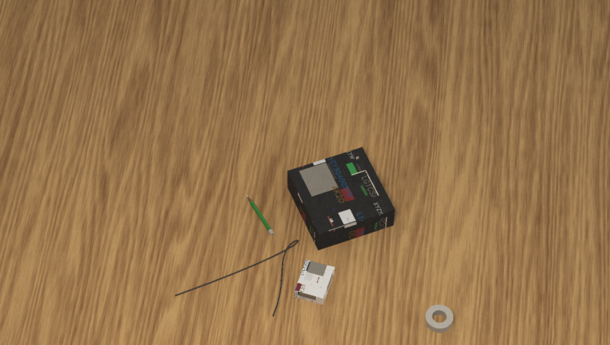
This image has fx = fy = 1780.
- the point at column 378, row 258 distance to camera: 4.01m
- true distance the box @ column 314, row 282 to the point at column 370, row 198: 0.24m
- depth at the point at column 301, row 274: 3.96m
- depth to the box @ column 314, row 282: 3.94m
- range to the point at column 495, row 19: 4.43m
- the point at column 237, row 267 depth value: 4.00m
